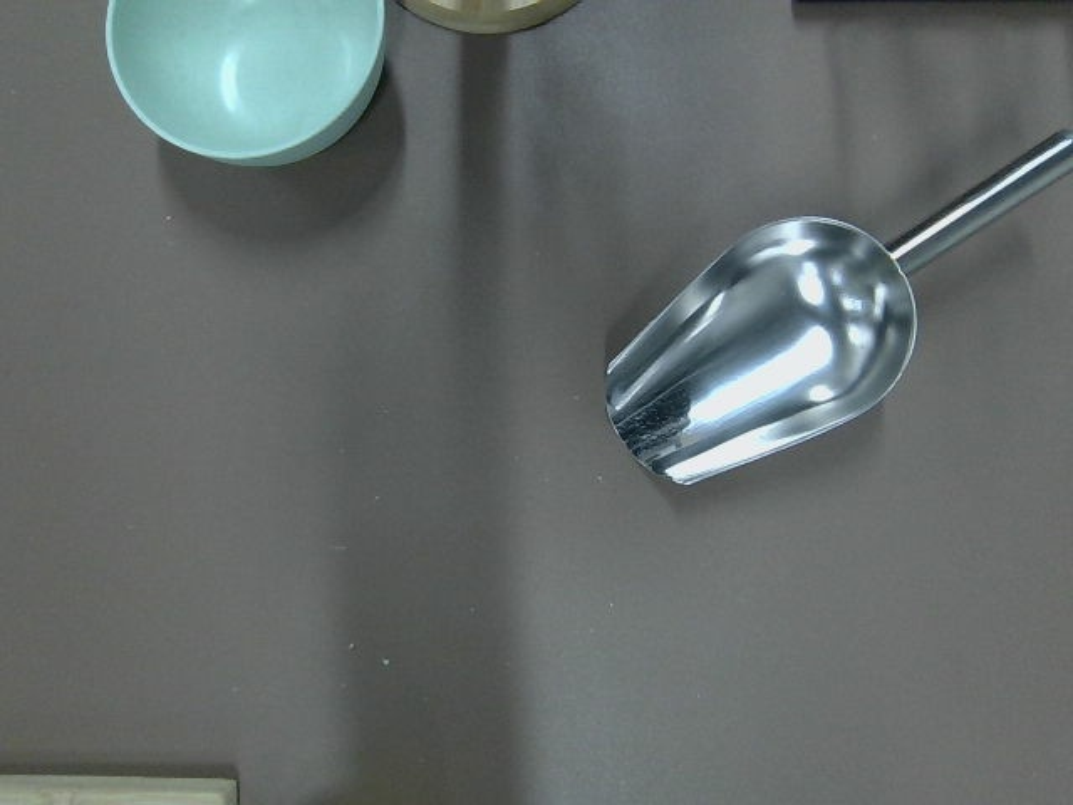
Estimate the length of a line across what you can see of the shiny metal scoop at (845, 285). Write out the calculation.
True size ≈ 8.7 cm
Opposite edges: (811, 217), (895, 383)
Apparent size = sqrt((895 - 811)^2 + (383 - 217)^2) = 186 px
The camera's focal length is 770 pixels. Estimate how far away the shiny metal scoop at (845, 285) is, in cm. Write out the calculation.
Distance = focal length * true size / apparent size = 770 * 8.7 / 186 = 36.0 cm
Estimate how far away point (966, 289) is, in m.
0.393
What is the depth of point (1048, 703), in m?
0.375
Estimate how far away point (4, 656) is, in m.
0.406
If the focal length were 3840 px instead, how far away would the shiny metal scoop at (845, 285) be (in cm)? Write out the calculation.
Distance = focal length * true size / apparent size = 3840 * 8.7 / 186 = 179.6 cm
